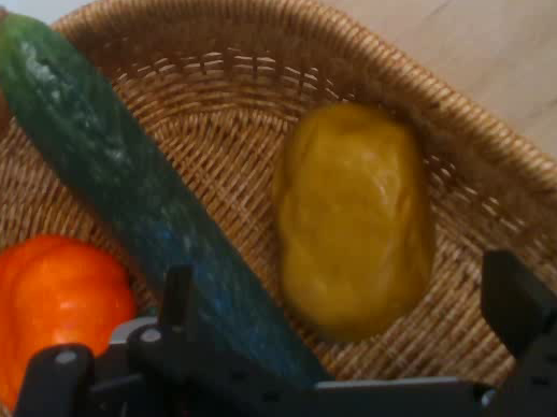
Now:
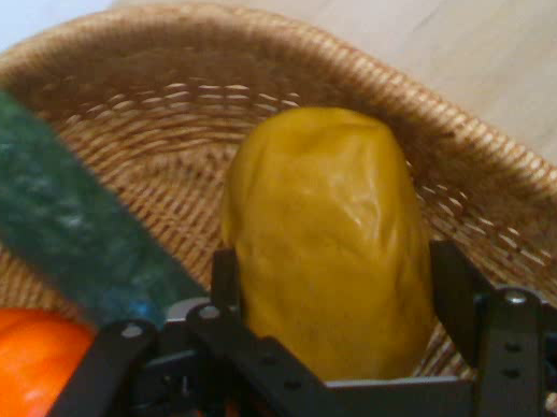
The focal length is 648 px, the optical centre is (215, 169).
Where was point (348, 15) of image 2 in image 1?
[373, 2]
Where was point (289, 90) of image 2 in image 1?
[311, 65]
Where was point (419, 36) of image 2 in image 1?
[436, 25]
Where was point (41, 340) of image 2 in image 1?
[78, 261]
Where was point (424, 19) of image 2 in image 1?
[441, 10]
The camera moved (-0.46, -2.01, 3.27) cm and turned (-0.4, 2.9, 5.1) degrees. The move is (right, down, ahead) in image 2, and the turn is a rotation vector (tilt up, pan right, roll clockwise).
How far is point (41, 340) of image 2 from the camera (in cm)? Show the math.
Same point in image 1: (78, 261)
Lens distortion: small
With the camera's turn undone = (78, 261) rotated by (0.4, -2.9, -5.1) degrees = (52, 271)
Parallax in y = 271 - 340 = -69 px
Pixels from centre = 271 - 169 = 102 px
Depth = (focal length * move down - pixels from centre * move ahead) / parallax = (648 * (-2.01) - 102 * 3.27) / (-69) = (-1302.48 - 333.54) / (-69) = -1636.02 / (-69) = 23.7 cm
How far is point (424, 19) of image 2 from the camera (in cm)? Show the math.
Same point in image 1: (441, 10)
Lens distortion: small
With the camera's turn undone = (441, 10) rotated by (0.4, -2.9, -5.1) degrees = (390, -10)
Parallax in x = 390 - 424 = -34 px
Pixels from centre = 390 - 215 = 175 px
Depth = (focal length * move right - pixels from centre * move ahead) / parallax = (648 * (-0.46) - 175 * 3.27) / (-34) = (-298.08 - 572.25) / (-34) = -870.33 / (-34) = 25.6 cm
